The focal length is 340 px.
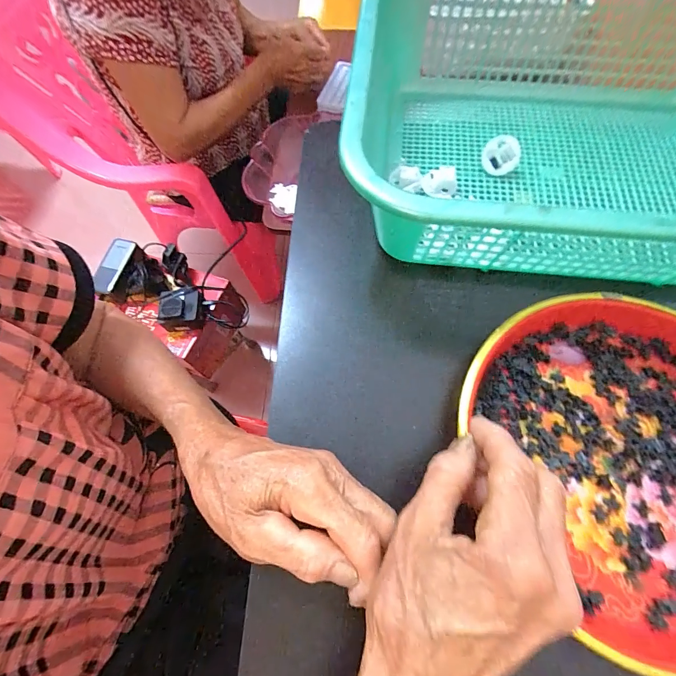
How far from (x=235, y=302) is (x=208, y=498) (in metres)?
0.59

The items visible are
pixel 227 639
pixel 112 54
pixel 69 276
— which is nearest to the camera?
pixel 69 276

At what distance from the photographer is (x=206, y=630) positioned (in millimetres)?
366

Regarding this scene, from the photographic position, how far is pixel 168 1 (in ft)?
1.82

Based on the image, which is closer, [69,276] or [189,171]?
[69,276]

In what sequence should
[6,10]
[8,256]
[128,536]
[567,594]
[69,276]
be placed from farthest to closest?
[6,10], [128,536], [69,276], [8,256], [567,594]

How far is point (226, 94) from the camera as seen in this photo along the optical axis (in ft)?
2.13

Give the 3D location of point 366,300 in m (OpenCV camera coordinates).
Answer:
(0.066, -0.088, 0.799)

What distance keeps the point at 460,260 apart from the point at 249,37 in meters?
0.85

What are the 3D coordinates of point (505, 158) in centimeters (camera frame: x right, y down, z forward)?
(15.6, -16.7, 32.1)

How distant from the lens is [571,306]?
0.844 ft

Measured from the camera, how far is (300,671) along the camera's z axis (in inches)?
14.22

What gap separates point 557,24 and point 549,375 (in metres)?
0.33

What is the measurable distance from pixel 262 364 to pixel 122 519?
2.726ft

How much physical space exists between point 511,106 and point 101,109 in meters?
0.98

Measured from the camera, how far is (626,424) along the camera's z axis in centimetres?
24.3

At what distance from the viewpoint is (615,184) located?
13.00 inches

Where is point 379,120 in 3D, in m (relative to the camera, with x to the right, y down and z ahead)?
(0.062, -0.324, 0.511)

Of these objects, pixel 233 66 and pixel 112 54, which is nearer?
pixel 112 54

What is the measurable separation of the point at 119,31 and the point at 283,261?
589 mm

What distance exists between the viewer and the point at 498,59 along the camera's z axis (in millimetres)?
347

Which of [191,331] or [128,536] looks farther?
[191,331]

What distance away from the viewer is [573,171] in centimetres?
33.2
